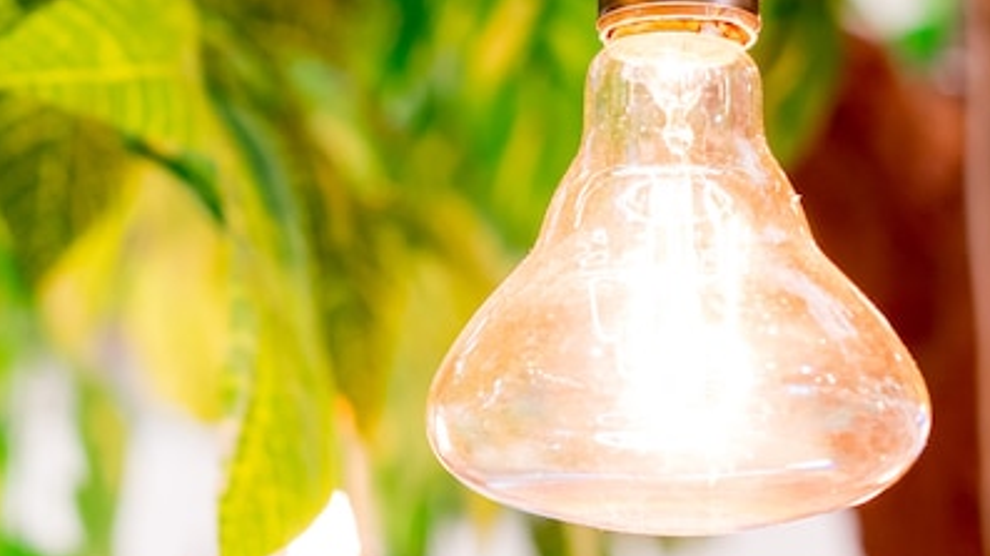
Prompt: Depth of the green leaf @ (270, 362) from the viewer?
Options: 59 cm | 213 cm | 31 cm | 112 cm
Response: 59 cm

